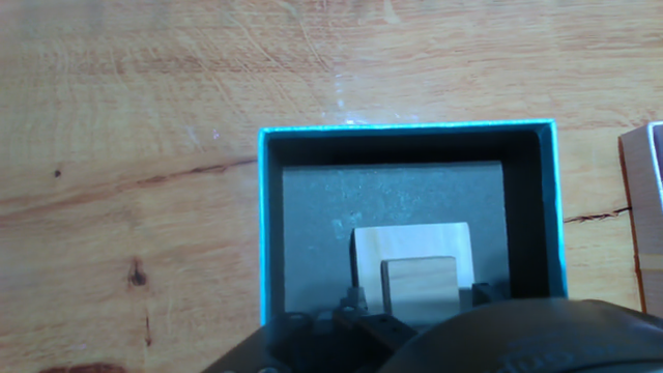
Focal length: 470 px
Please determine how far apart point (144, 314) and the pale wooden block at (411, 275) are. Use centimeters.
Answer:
17.6 centimeters
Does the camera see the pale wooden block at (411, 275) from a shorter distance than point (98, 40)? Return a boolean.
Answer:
true
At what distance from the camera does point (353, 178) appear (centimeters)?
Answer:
29.8 centimeters
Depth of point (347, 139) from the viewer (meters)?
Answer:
0.246 meters
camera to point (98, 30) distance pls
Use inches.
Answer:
12.5 inches
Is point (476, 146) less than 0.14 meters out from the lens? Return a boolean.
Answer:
false
